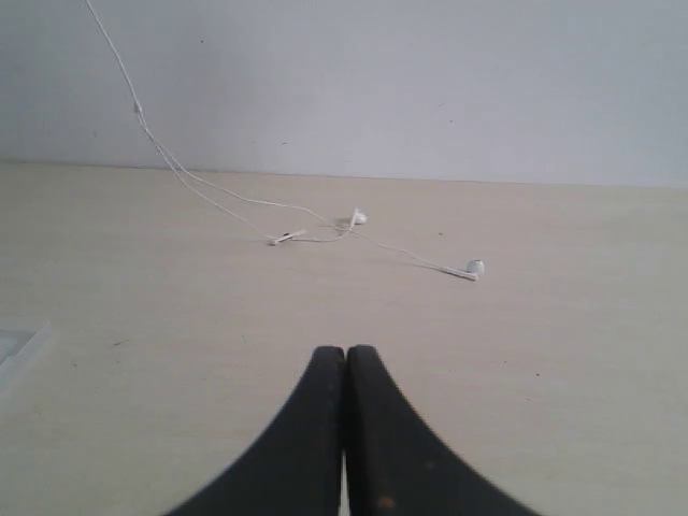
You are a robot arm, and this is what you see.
Lining my fingers up with the case at 20,344 takes a sideways move of 0.245 m left.
Lining my fingers up with the earbuds at 473,268 takes a sideways move of 0.132 m right.
The forward offset of the earbuds at 473,268 from the gripper's fingertips along the approach axis is 0.370 m.
